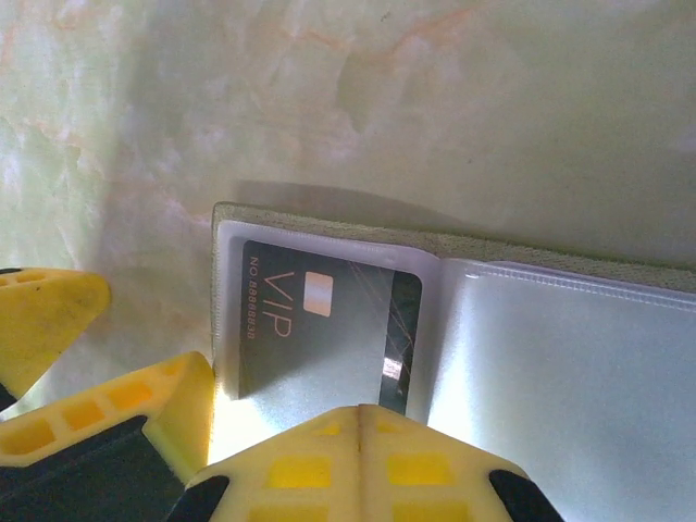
**Any black VIP credit card in view? Write 1 for yes and 0 for no.**
1

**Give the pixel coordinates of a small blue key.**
small blue key not found

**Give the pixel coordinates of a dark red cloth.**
no dark red cloth in view

**Does this frame include the card holder? Write 1 for yes and 0 for no.**
1

